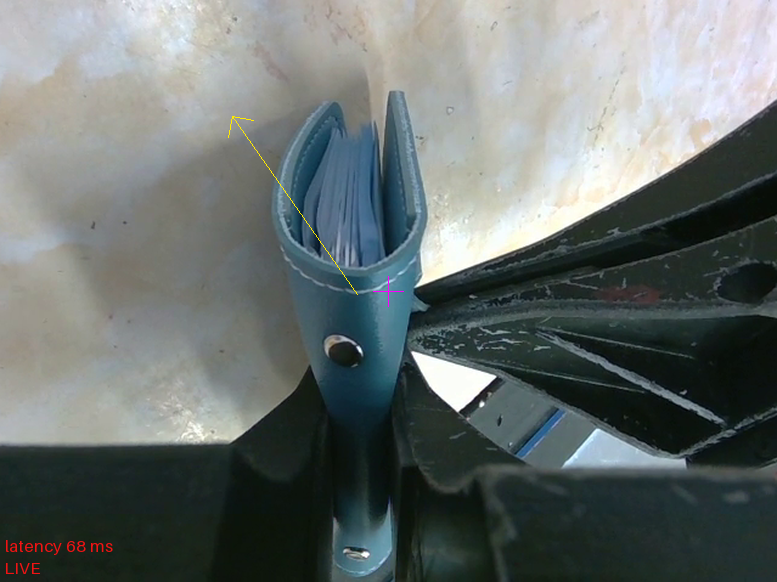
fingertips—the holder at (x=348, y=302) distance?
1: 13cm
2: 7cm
2
